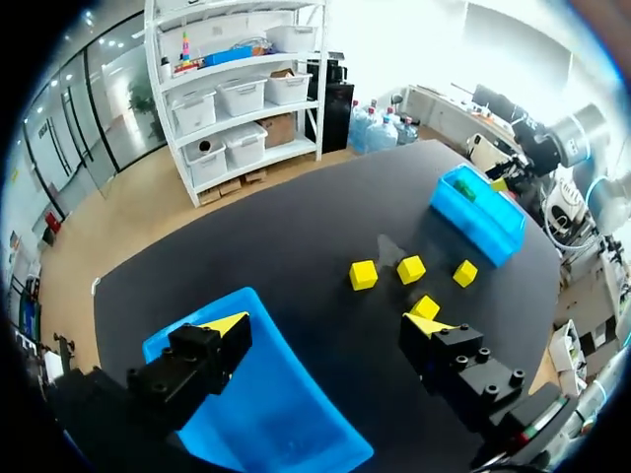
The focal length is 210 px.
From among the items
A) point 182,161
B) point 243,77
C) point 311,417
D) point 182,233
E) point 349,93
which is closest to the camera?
point 311,417

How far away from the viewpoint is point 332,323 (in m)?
0.26

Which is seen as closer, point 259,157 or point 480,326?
point 480,326

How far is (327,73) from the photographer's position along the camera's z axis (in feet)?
4.23

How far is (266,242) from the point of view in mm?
333

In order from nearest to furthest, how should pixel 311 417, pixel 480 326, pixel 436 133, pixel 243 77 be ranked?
pixel 311 417
pixel 480 326
pixel 243 77
pixel 436 133

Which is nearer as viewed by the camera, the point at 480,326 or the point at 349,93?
the point at 480,326

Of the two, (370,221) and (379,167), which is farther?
(379,167)

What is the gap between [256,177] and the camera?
1.51 m

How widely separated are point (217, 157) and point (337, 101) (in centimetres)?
104.9

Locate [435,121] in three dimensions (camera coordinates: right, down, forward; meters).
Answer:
(1.663, -1.800, 2.435)

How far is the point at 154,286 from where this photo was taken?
10.24 inches

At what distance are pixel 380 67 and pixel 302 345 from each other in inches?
115.08

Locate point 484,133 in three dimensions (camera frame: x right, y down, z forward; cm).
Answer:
(215.1, -144.9, 189.7)

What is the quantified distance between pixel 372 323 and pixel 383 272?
85 mm

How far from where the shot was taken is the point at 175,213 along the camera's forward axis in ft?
4.26

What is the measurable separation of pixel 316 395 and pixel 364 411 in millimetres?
94

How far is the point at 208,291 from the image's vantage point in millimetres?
272

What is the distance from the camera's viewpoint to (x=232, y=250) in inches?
12.51

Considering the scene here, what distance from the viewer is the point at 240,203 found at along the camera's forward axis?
38.4 cm

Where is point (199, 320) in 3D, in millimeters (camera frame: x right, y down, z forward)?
(-138, 88, 186)

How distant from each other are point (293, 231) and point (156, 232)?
4.837ft

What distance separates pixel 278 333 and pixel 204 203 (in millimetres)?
1502
